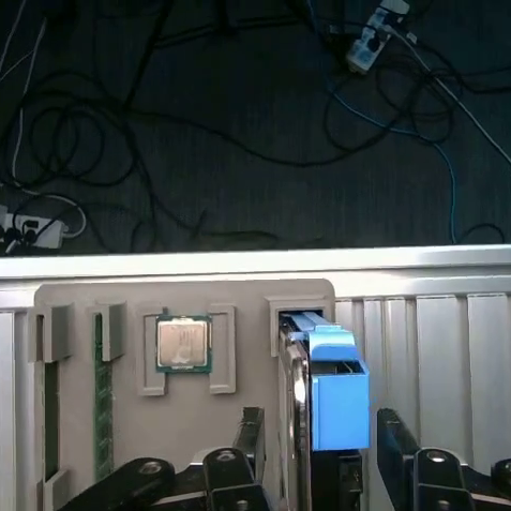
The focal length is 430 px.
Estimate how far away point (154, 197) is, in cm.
109.0
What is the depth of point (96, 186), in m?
1.082
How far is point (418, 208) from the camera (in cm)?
113.7
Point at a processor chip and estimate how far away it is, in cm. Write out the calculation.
Pixel: (183, 345)
Edges: (156, 344), (209, 344)
Span in the image = 209 − 156 = 53 px
Real span ≈ 3.2 cm
Distance from the camera = focal length × real span ÷ span in the image = 430 × 3.2 ÷ 53 = 26.0 cm
